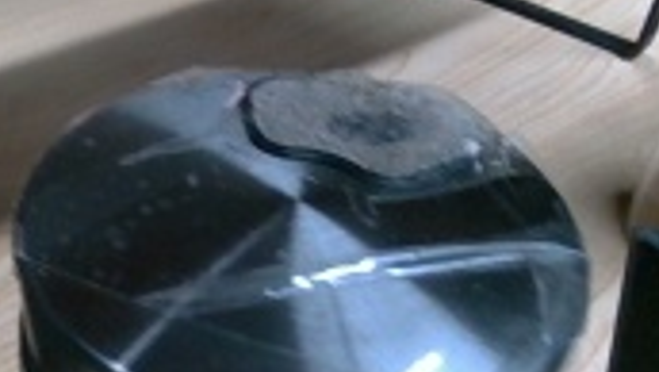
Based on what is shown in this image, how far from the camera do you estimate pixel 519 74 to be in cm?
29.3

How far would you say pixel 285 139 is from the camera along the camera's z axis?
0.077 metres

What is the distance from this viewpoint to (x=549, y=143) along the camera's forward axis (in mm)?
262

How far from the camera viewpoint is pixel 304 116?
3.19 inches

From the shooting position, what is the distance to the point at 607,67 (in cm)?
30.7

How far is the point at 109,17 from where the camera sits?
0.284 metres

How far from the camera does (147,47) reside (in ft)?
0.883

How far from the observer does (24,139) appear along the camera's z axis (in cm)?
21.8

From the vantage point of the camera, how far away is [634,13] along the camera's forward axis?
34.8 centimetres

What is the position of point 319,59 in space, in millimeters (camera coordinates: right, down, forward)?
(-4, -42, 280)

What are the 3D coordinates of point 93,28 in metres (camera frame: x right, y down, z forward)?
(-0.080, -0.053, 0.276)
